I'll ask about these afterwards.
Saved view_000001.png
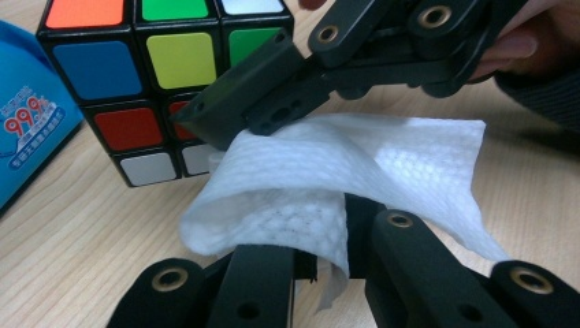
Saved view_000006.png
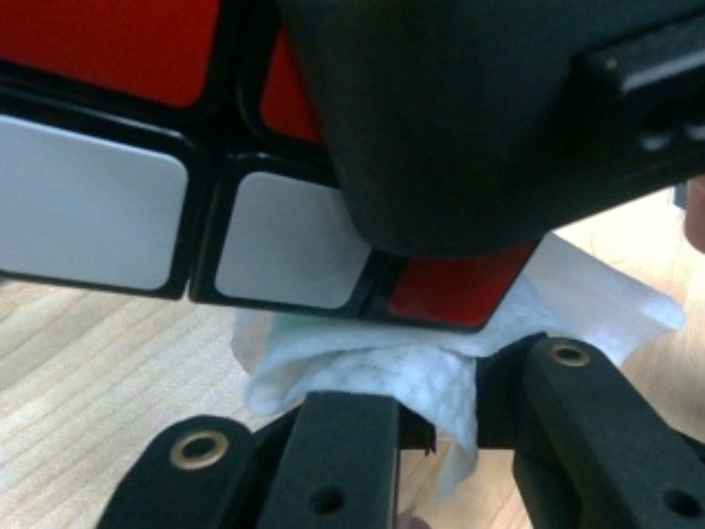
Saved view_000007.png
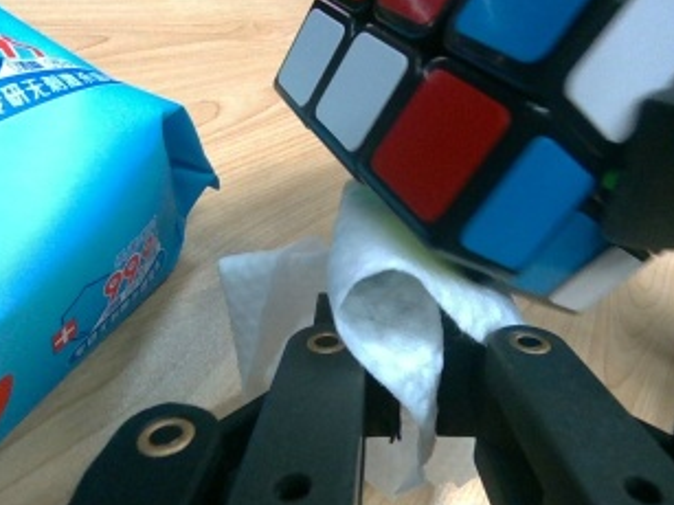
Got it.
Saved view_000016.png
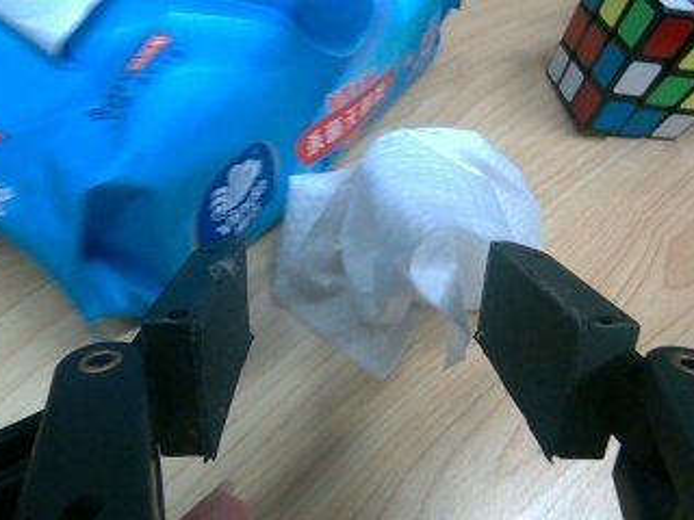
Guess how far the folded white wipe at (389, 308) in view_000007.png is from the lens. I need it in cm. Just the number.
9.8
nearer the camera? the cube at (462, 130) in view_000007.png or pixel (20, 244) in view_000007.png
cube at (462, 130) in view_000007.png
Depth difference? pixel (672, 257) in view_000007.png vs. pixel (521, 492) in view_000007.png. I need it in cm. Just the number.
23.1
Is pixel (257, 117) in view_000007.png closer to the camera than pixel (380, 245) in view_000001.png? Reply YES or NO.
NO
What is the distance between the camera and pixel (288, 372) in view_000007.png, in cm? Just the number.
8.1
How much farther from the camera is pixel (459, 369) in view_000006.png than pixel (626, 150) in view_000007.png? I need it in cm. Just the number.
3.9
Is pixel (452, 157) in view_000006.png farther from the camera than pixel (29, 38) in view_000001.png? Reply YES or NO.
NO
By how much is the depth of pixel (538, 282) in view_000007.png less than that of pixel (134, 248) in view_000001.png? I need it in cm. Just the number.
7.5
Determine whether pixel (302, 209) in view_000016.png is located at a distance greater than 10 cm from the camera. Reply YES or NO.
YES
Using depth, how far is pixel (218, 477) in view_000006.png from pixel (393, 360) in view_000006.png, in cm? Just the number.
3.3
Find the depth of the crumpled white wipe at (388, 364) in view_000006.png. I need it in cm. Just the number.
8.1
